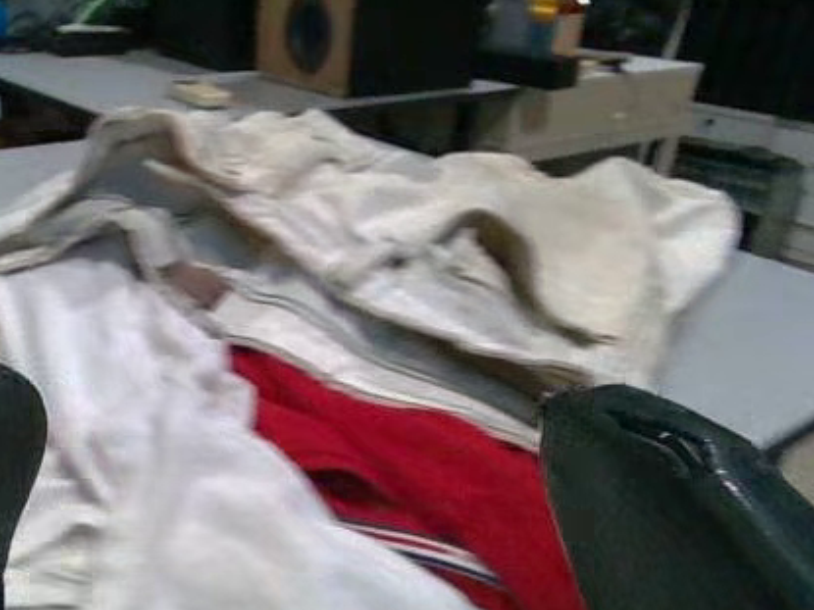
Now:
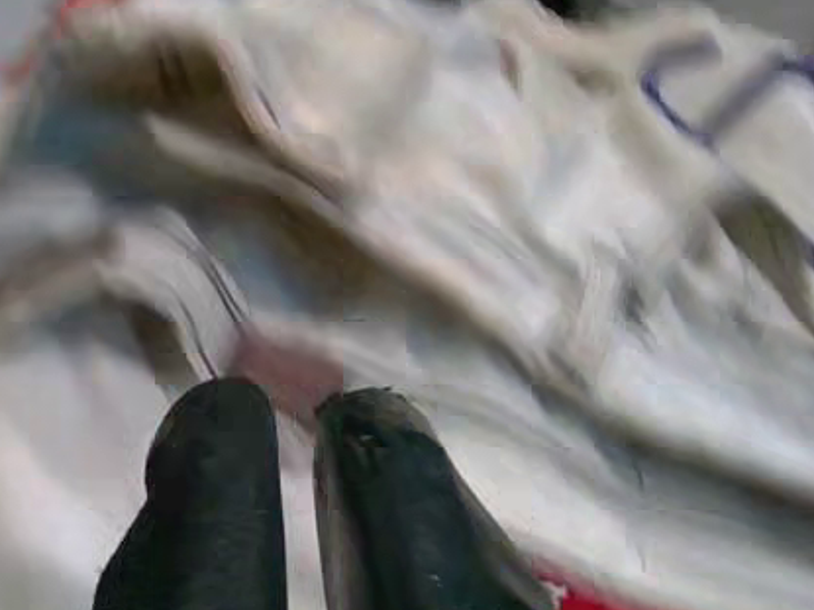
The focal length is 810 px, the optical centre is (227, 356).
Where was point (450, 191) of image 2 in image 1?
[308, 206]
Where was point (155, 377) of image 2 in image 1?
[135, 279]
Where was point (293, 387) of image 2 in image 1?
[201, 287]
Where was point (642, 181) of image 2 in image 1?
[439, 213]
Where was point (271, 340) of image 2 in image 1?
[194, 267]
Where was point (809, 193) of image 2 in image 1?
[622, 254]
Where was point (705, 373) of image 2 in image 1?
[427, 296]
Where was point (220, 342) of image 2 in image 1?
[163, 260]
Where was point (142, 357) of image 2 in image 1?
[125, 266]
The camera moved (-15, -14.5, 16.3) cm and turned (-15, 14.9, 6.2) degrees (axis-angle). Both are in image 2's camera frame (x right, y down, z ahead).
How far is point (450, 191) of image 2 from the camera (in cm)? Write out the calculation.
In image 1: (308, 206)
Lens distortion: small
Without the rotation = (308, 206) rotated by (15, -14.9, -6.2) degrees = (62, -31)
Shift in x = 62 − 450 = -388 px
Pixels from centre = 62 − 227 = -165 px
Depth = (focal length × move right − pixels from centre × move ahead) ÷ shift = (810 × (-15) − (-165) × 16.3) ÷ (-388) = (-12150 − (-2689.5)) ÷ (-388) = -9460.5 ÷ (-388) = 24.4 cm
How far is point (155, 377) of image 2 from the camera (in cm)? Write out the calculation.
In image 1: (135, 279)
Lens distortion: small
Without the rotation = (135, 279) rotated by (15, -14.9, -6.2) degrees = (-126, 64)
Shift in y = 64 − 377 = -313 px
Pixels from centre = 64 − 356 = -292 px
Depth = (focal length × move down − pixels from centre × move ahead) ÷ shift = (810 × (-14.5) − (-292) × 16.3) ÷ (-313) = (-11745 − (-4759.6)) ÷ (-313) = -6985.4 ÷ (-313) = 22.3 cm
